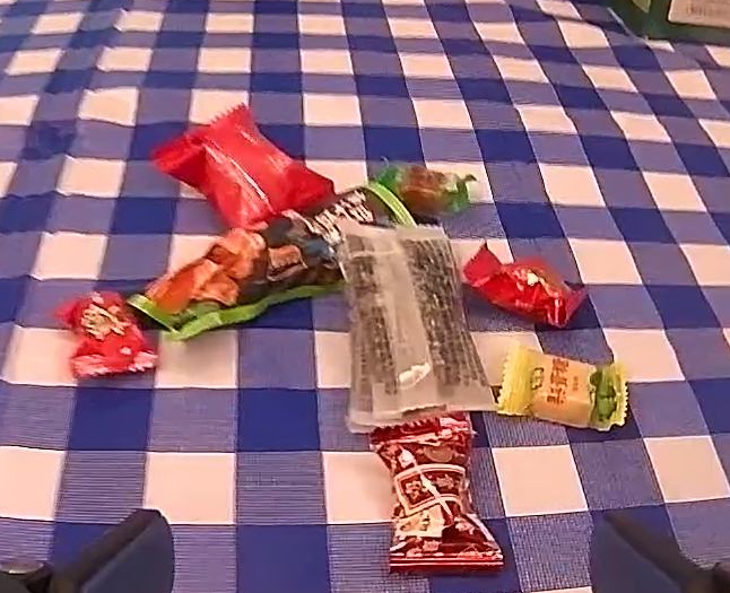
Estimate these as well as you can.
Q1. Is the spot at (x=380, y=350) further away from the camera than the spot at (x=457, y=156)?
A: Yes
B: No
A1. B

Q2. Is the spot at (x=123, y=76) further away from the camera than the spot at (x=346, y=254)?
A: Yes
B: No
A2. A

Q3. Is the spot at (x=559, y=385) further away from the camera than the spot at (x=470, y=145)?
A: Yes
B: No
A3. B

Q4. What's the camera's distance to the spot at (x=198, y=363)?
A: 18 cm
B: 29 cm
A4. B

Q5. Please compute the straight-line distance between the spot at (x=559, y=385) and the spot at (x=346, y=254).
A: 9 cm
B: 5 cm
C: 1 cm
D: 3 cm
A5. A

